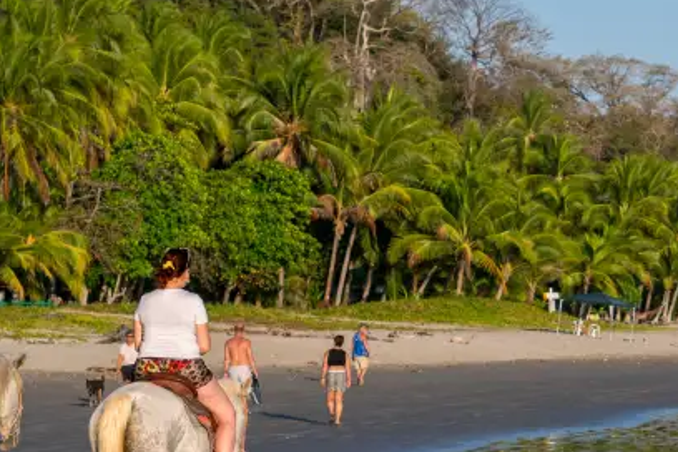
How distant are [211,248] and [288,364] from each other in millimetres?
26045

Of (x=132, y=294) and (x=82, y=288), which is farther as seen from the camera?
(x=132, y=294)

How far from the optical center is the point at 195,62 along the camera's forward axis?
222 feet

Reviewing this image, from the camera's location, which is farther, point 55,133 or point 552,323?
point 552,323

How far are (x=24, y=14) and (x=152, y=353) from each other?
5231 centimetres

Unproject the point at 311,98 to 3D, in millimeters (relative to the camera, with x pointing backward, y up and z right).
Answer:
(-67389, 5425, -1148)

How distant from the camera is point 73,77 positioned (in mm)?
56987

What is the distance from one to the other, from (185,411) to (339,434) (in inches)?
515

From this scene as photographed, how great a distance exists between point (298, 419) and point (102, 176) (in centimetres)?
3772

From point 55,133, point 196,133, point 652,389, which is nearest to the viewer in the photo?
point 652,389

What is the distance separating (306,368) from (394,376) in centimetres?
216

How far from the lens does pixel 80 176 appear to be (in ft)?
205

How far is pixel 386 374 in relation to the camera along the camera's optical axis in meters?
37.0

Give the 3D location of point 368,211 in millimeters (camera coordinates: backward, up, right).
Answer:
(-69217, 620, 1291)

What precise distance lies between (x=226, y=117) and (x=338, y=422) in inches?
1753

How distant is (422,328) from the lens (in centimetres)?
5805

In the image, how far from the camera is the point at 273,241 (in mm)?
64891

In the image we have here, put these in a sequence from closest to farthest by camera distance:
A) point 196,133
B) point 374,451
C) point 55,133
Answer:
point 374,451 < point 55,133 < point 196,133

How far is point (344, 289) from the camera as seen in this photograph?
74.7 meters

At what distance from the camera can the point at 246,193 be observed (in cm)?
6448

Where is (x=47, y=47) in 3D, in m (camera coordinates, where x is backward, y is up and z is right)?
(-57.14, 6.35, -10.34)

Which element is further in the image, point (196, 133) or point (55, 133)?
point (196, 133)

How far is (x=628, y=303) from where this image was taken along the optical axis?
256ft
